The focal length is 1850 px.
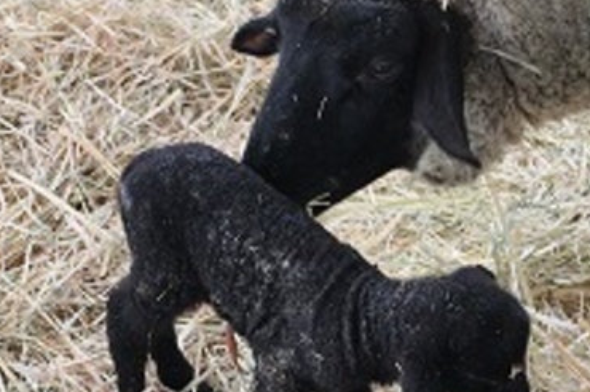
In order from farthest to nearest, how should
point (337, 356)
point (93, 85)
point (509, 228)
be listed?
point (93, 85) → point (509, 228) → point (337, 356)

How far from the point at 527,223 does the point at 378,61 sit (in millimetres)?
1207

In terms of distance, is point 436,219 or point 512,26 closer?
point 512,26

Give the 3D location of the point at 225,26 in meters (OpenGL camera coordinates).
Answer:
(-0.23, 0.55, -6.01)

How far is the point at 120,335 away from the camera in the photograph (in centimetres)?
405

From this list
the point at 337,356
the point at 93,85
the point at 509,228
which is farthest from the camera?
the point at 93,85

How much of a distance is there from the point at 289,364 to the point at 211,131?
1975 mm

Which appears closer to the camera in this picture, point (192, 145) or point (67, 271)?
point (192, 145)

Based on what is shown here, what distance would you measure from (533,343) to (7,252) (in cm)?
149

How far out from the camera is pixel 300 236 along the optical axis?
381 cm

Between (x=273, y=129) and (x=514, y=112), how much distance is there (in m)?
0.60

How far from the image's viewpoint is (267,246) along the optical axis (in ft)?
12.5

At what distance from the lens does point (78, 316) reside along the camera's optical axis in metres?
4.77

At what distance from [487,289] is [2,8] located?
10.0 feet

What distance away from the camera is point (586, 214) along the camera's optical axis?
5.11 meters

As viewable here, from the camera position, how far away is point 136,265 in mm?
4003

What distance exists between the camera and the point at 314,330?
370 cm

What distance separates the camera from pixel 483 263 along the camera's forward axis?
4859mm

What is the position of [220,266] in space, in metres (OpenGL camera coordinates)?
(-0.15, -0.15, -3.84)

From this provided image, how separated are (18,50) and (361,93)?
7.05 ft

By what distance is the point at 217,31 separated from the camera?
19.6 feet

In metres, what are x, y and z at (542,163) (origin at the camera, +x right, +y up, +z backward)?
(0.72, 0.09, -5.38)

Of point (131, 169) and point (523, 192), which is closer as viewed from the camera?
point (131, 169)
